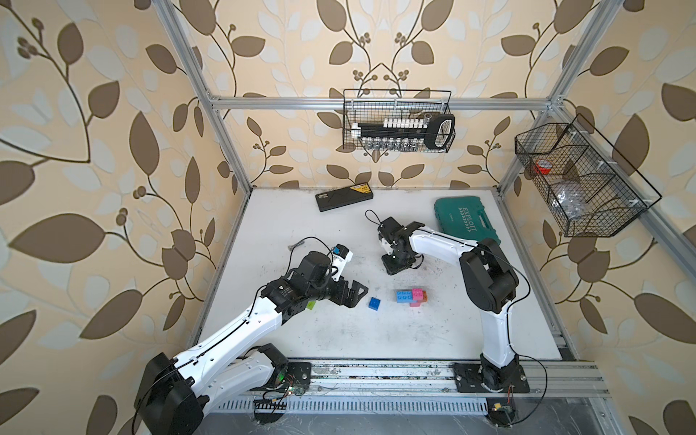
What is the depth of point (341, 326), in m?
0.85
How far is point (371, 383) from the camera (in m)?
0.75
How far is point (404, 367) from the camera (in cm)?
78.4
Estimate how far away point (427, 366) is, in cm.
78.4
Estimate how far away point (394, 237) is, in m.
0.76
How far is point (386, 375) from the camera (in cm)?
76.7
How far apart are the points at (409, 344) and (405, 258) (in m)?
0.27
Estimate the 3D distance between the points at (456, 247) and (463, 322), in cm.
40.9
